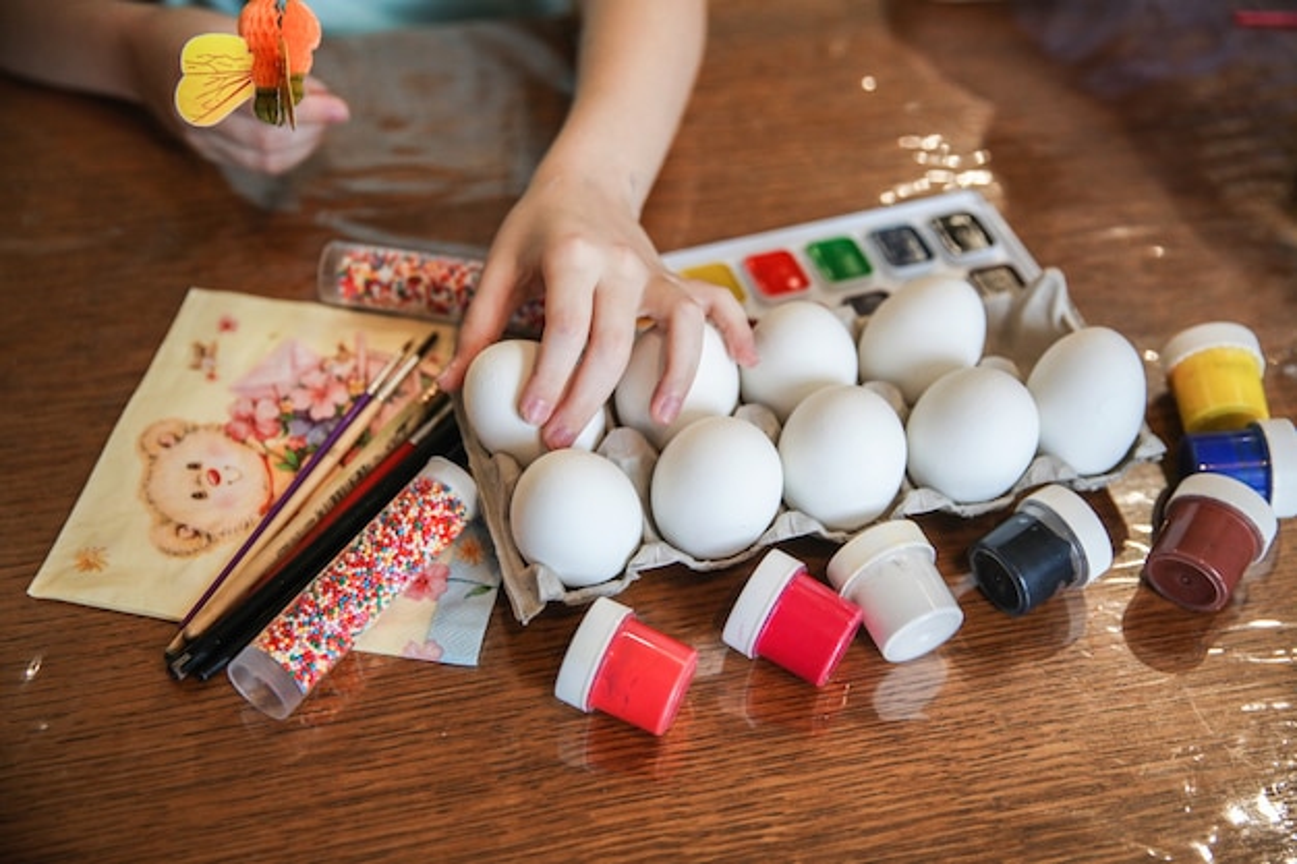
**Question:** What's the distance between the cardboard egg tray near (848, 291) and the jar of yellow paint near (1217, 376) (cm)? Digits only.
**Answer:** 14.6

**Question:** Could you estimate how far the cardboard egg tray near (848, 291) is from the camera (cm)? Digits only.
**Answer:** 71.0

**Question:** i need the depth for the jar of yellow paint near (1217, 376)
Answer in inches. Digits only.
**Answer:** 25.9

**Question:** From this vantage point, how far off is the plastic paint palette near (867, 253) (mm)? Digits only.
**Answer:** 723

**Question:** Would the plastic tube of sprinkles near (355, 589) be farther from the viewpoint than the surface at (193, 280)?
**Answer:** no

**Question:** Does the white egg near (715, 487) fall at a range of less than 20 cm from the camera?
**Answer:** no

